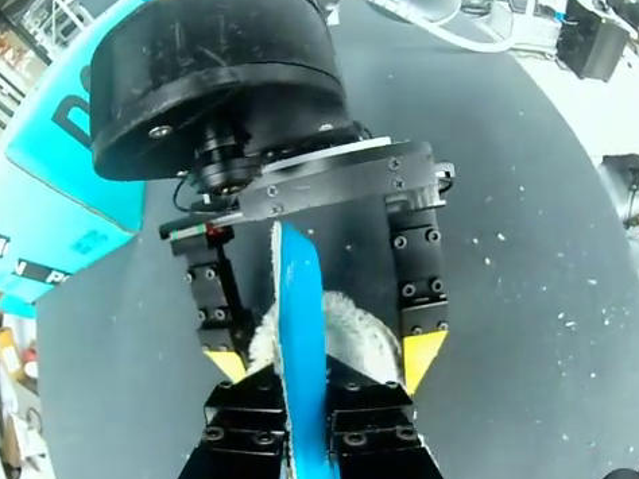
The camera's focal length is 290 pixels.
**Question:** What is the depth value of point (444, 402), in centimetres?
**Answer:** 13.0 centimetres

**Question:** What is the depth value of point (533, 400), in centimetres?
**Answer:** 11.6 centimetres

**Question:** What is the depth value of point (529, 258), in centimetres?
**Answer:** 14.8 centimetres

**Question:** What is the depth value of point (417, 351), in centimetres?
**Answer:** 11.1 centimetres

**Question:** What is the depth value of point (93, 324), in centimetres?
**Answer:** 19.7 centimetres

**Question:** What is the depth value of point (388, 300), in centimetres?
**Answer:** 15.9 centimetres

